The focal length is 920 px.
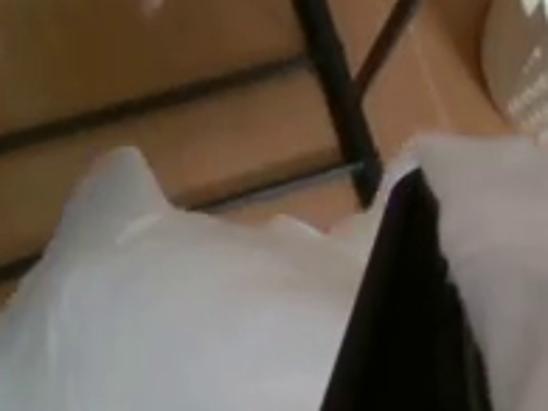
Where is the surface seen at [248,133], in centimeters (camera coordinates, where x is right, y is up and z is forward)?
(-3.1, 10.1, 132.8)

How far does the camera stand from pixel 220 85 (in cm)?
132.8

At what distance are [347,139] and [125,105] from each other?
0.308 m

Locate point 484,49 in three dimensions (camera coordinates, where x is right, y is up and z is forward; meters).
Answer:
(0.312, 0.231, 1.338)

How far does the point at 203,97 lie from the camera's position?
1332 millimetres

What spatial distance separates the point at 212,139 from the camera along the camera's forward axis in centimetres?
132.3

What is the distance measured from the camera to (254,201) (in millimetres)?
1301

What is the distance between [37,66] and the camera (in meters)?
1.322

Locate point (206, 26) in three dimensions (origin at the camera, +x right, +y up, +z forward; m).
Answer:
(-0.091, 0.254, 1.351)

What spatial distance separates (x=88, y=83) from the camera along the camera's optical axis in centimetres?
132.3

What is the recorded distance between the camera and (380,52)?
1.073m

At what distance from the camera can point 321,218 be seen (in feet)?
4.256

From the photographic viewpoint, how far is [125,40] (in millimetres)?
1339
